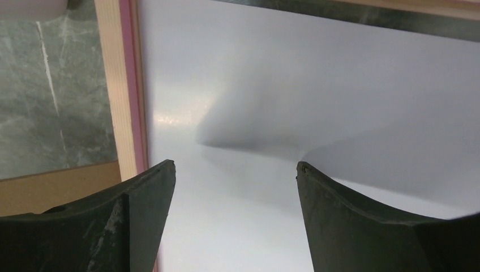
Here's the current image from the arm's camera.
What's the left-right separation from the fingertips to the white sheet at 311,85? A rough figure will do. right 42 millimeters
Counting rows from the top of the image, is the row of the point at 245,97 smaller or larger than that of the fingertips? smaller
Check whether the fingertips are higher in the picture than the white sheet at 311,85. no
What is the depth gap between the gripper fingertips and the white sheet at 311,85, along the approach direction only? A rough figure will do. 26 millimeters
